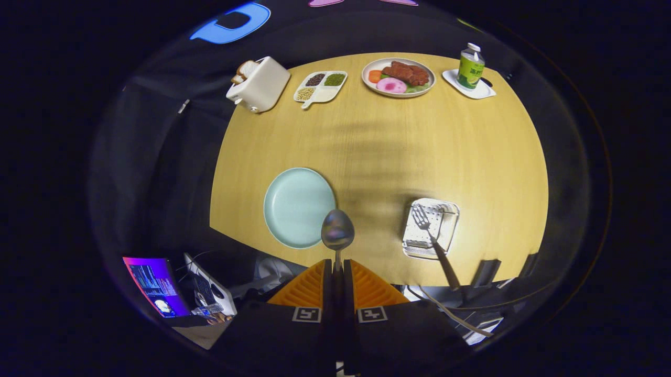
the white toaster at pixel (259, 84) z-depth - 15.3 inches.
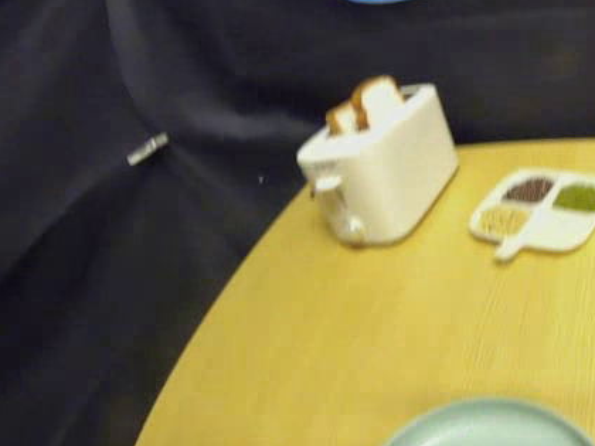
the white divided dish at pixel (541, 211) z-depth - 20.1 inches.
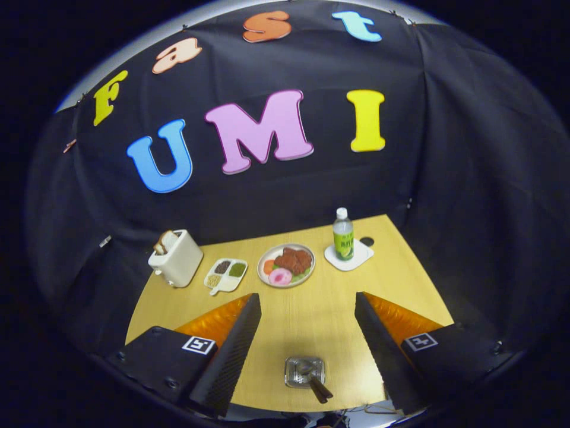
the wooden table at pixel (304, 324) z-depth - 17.3 inches.
